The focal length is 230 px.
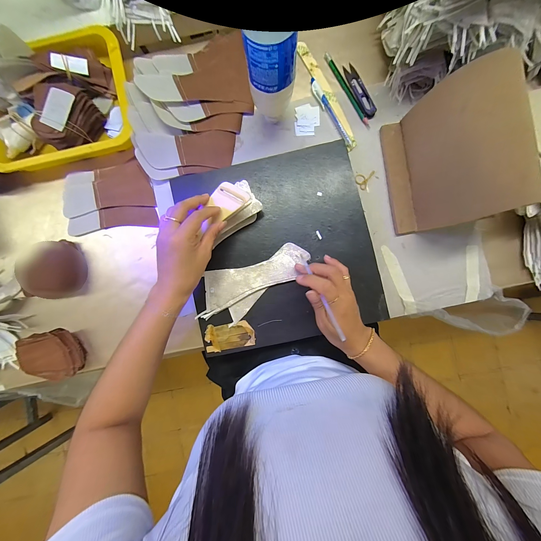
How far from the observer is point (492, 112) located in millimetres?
273

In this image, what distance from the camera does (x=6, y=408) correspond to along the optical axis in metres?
1.113

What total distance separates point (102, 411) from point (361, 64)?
64.3cm

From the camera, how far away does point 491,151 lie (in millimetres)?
278

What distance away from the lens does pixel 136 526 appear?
19.6 cm

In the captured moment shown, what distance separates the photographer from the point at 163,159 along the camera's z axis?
390 millimetres

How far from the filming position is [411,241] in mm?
391

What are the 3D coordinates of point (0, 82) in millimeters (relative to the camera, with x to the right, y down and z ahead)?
(-415, -290, 355)

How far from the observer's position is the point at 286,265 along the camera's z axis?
369mm

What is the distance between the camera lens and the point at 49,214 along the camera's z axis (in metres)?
0.415

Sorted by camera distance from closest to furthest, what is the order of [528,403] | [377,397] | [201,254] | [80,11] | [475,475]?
[475,475], [377,397], [201,254], [80,11], [528,403]

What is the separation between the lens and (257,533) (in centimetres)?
15.3

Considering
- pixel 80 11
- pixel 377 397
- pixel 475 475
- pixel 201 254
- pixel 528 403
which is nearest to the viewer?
pixel 475 475

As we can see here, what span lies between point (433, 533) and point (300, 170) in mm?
405

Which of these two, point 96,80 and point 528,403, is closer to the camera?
point 96,80

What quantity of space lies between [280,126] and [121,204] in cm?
31.4

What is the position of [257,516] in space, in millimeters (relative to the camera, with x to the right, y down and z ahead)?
(-9, 172, 161)

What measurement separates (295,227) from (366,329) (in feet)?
0.626

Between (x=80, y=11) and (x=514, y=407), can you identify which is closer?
(x=80, y=11)

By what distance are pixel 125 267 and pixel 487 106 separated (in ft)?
1.850

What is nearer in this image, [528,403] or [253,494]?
[253,494]

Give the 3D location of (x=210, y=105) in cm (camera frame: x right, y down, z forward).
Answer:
(-10.3, -28.3, 39.6)

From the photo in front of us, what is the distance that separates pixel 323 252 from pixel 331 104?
0.836ft
